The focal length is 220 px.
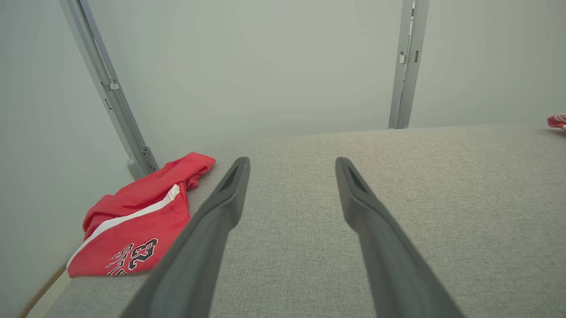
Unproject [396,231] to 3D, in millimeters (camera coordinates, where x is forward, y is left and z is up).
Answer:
(67, -36, -25)

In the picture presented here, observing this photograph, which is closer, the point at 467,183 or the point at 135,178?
the point at 467,183

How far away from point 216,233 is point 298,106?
29.11 inches

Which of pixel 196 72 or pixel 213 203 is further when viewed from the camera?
pixel 196 72

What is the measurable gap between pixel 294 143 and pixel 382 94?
0.456m

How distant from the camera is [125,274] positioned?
0.782 feet

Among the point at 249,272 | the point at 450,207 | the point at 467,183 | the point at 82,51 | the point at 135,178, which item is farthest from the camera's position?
the point at 135,178

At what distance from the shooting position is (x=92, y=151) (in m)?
0.611

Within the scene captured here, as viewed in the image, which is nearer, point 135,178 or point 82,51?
point 82,51

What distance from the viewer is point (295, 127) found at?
2.685ft

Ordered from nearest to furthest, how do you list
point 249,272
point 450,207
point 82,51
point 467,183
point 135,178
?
1. point 249,272
2. point 450,207
3. point 467,183
4. point 82,51
5. point 135,178

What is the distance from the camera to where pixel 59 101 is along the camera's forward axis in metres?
0.524

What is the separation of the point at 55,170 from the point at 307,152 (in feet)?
2.024

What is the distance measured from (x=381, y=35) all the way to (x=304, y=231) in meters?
0.664

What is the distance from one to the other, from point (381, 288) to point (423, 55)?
0.821 m

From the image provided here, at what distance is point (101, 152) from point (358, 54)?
2.806 ft

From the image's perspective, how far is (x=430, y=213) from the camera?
0.254 meters

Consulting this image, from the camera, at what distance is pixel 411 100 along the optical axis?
2.442 ft

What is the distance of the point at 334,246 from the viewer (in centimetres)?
23.6

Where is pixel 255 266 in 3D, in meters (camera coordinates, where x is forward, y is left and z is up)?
(0.228, 0.029, -0.121)

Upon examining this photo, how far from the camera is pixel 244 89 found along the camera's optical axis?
75.9 cm

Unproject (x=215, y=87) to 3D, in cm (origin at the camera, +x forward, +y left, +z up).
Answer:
(76.0, 23.7, 22.9)

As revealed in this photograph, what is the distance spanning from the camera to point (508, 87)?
69.4 centimetres
